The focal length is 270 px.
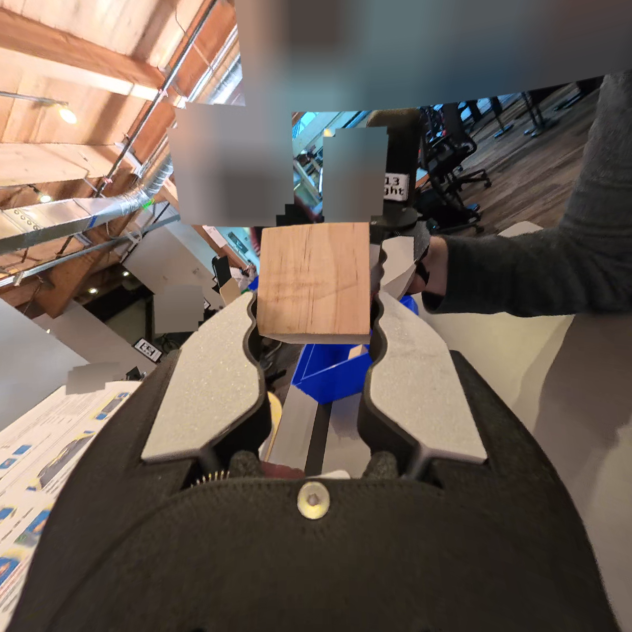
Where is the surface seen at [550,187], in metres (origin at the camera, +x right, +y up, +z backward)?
(1.799, 0.987, -2.037)

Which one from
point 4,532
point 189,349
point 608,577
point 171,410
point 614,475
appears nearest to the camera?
point 171,410

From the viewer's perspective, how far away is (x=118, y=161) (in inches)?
126.00

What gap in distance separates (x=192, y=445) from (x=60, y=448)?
18.84 inches

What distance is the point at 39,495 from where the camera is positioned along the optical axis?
0.317m

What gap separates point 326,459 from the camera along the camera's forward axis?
0.515 meters

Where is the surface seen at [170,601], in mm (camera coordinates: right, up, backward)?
(-21, -41, -38)

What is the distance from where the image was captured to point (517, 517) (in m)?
0.050

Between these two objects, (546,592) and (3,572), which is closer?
(546,592)

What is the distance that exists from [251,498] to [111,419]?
0.045 m

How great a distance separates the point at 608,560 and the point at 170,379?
0.379 m

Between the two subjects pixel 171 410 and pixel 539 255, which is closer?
pixel 171 410

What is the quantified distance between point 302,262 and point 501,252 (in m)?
0.318

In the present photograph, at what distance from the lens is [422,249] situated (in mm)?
220

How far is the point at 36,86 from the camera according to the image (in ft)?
8.093

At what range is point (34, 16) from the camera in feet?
6.751

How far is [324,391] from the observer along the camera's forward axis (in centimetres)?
61.5
